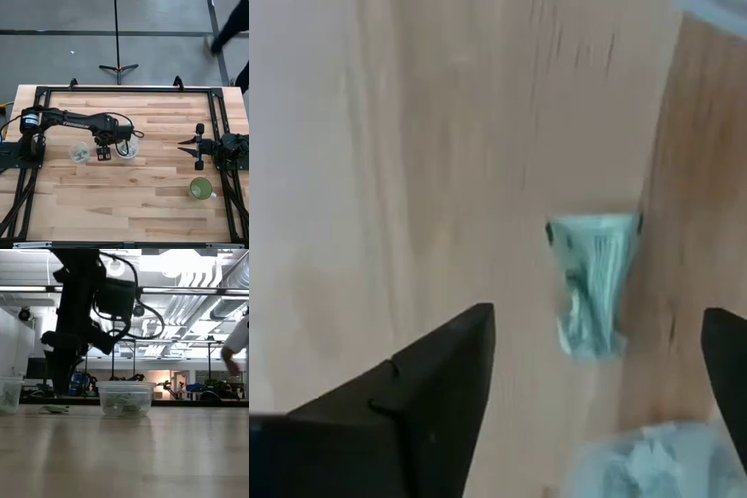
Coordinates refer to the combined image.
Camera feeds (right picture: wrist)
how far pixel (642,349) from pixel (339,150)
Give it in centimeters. about 12.1 cm
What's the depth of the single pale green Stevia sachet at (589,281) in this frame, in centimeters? about 14.3 cm
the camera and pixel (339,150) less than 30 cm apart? yes
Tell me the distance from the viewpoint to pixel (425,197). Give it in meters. about 0.149 m
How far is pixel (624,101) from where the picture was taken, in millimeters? about 119 mm
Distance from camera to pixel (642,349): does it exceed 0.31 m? no
